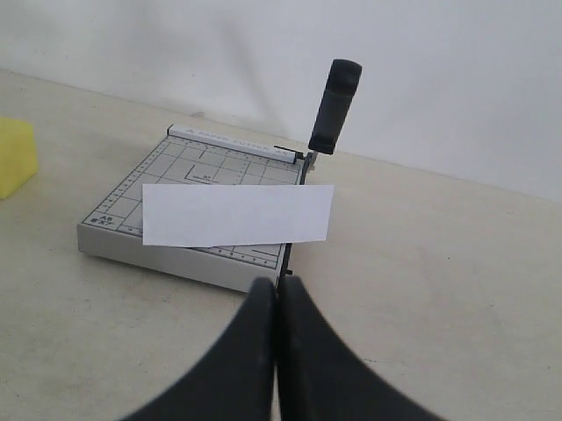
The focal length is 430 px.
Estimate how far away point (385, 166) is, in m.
0.669
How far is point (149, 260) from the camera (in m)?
0.375
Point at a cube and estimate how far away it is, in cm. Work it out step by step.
Pixel: (18, 153)
Edge pixels: (18, 120), (18, 187)
Apparent span = 187 - 120 = 67 px
Physical span ≈ 7.0 cm
Distance from the camera = focal length × physical span / apparent span = 430 × 7.0 / 67 = 44.9 cm
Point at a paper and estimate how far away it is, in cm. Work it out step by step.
Pixel: (184, 215)
Edge pixels: (143, 215), (328, 215)
Apparent span = 328 - 143 = 185 px
Physical span ≈ 18.0 cm
Distance from the camera = focal length × physical span / apparent span = 430 × 18.0 / 185 = 41.8 cm
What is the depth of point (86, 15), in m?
0.653
